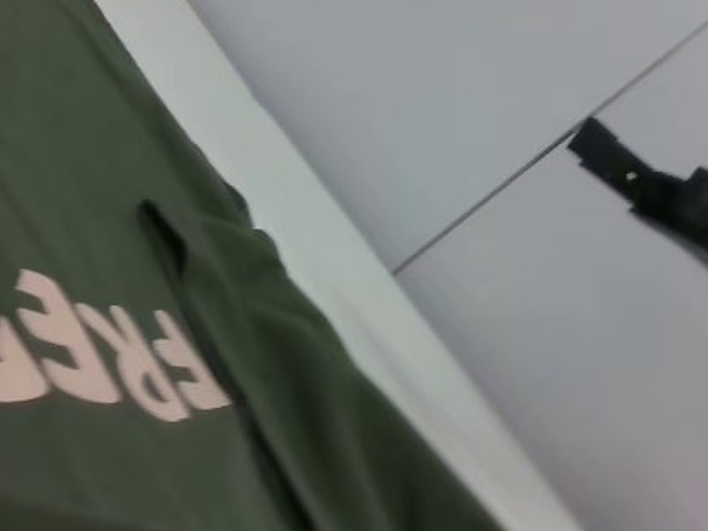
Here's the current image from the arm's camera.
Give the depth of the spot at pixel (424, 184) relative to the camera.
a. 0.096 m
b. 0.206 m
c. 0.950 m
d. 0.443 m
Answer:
c
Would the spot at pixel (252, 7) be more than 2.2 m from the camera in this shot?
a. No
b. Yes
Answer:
a
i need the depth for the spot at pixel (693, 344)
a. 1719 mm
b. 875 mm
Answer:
b
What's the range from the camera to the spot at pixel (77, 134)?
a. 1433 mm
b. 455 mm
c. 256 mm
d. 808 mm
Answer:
b
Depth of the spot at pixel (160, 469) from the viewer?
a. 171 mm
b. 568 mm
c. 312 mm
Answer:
c
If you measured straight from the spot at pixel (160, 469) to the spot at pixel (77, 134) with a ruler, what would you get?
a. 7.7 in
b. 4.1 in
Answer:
a
